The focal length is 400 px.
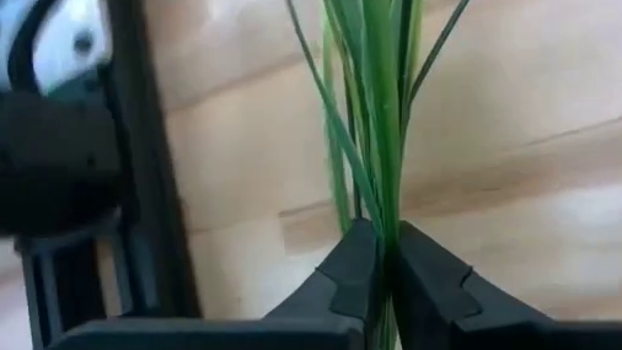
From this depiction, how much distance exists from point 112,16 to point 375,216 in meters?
0.15

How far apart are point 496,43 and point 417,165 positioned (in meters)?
0.05

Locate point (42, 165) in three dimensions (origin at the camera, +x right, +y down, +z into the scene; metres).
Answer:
(-0.083, -0.003, 0.131)

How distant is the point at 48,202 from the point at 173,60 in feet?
0.25

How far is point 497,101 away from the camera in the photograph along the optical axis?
4.97 inches

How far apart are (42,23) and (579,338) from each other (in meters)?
0.22

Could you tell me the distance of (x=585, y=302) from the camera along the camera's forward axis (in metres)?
0.12

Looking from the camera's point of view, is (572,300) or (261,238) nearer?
(572,300)

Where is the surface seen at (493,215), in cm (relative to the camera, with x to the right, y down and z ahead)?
(6.0, 1.3, 12.6)

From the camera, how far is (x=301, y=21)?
15.6cm

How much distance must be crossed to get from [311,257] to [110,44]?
0.12 meters

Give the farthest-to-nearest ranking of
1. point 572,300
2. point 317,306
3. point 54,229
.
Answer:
1. point 54,229
2. point 572,300
3. point 317,306

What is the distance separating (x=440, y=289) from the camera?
6.6cm

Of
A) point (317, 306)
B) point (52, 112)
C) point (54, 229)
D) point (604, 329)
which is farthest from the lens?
point (54, 229)

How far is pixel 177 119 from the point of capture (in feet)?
0.59

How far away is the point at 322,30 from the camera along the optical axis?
0.15 m

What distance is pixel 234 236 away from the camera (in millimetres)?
167

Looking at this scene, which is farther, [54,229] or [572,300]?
[54,229]

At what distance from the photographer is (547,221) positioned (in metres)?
0.12

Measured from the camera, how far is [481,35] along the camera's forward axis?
0.421 feet

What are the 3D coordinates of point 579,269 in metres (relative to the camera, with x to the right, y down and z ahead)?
(0.083, 0.029, 0.116)
